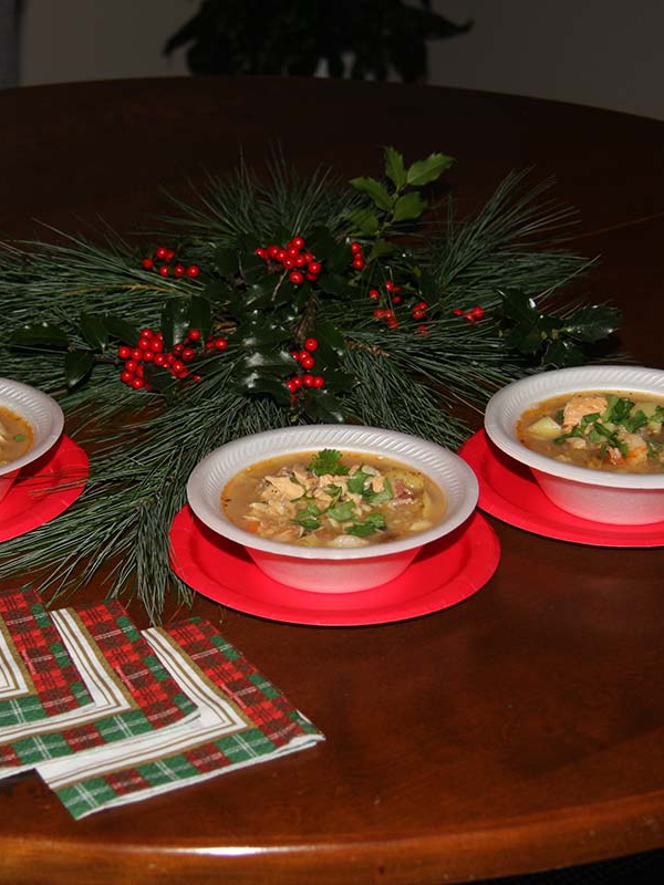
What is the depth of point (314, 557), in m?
1.031
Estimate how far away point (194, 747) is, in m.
0.877
